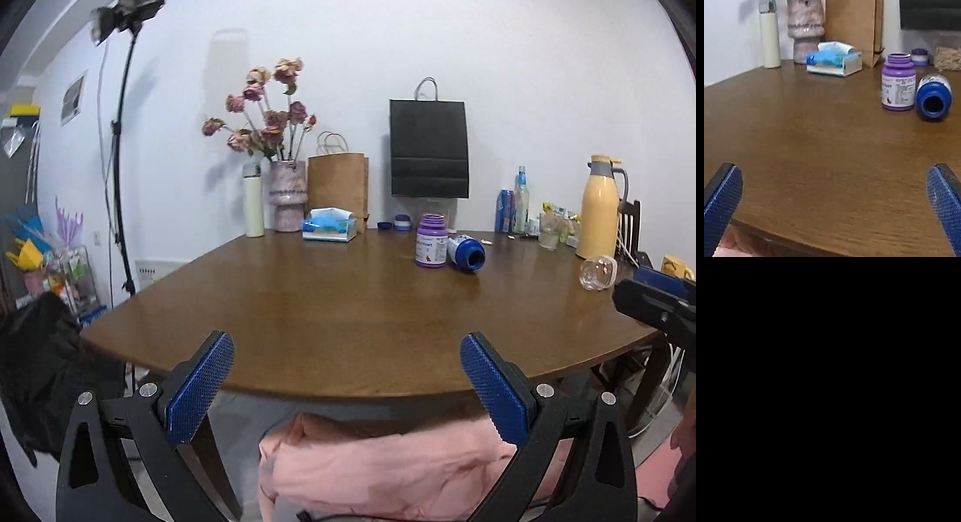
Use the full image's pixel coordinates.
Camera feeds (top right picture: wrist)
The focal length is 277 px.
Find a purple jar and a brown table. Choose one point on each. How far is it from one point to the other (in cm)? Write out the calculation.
Purple jar: at (898, 88), depth ≈ 47.9 cm
Brown table: at (821, 144), depth ≈ 39.1 cm
Difference across the image ≈ 15.5 cm
Depth difference = 47.9 − 39.1 = 8.8 cm
Straight-line distance = √(difference across the image² + depth difference²) = √(15.5² + 8.8²) = 17.8 cm
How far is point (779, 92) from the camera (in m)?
0.648
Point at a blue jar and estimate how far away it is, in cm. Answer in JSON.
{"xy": [934, 97], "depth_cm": 44.6}
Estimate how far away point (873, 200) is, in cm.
26.6
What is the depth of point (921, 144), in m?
0.370
